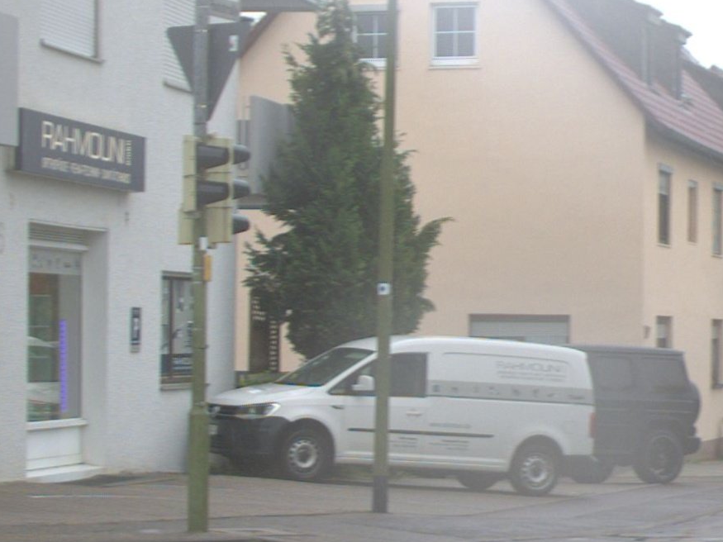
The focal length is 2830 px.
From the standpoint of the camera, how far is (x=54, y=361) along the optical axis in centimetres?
2794

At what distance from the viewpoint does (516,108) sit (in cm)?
5249

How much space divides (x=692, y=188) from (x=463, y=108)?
4961mm

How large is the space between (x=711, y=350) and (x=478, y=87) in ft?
25.3

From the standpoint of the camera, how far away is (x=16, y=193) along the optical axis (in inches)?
1060

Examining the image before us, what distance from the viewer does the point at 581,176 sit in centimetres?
5213

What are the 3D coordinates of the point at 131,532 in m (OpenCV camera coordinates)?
(-1.70, 1.93, 21.03)

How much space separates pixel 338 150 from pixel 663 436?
754 centimetres

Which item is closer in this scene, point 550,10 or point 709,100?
point 550,10

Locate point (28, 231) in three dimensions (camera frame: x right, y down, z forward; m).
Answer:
(-3.19, -0.37, 27.35)

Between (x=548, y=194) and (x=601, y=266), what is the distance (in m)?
1.66

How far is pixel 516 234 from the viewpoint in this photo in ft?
172

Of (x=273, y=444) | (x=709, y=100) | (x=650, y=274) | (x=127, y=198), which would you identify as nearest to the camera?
(x=127, y=198)

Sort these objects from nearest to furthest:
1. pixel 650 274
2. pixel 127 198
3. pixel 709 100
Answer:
pixel 127 198 → pixel 650 274 → pixel 709 100

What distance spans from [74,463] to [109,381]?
143cm

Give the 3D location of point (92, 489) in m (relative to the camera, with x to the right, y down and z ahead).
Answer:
(-2.45, 1.98, 25.97)

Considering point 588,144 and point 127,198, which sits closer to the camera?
point 127,198

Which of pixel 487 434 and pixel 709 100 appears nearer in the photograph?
pixel 487 434

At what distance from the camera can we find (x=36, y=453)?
2752cm

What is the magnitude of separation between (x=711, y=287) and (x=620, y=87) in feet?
19.6

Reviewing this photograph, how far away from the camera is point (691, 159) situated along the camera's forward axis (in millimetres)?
53679

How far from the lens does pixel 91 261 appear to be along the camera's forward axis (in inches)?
1176

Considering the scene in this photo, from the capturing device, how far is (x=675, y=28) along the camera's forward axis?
55904 mm
